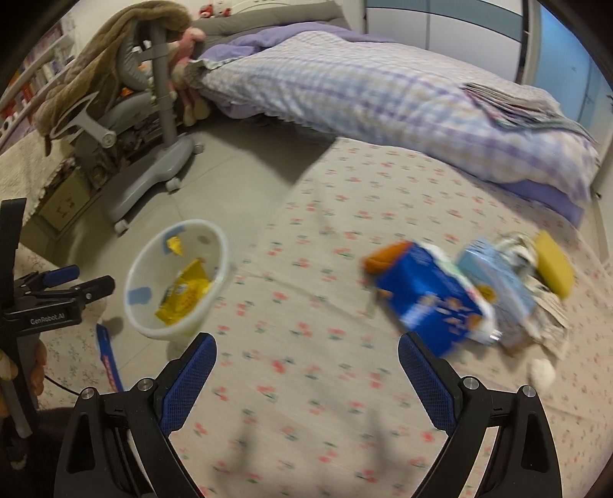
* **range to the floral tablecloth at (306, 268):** 25 cm
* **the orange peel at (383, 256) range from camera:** 23 cm
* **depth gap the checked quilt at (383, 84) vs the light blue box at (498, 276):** 21 cm
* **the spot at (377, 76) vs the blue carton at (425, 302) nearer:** the blue carton at (425, 302)
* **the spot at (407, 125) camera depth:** 36 cm
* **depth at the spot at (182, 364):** 8 cm
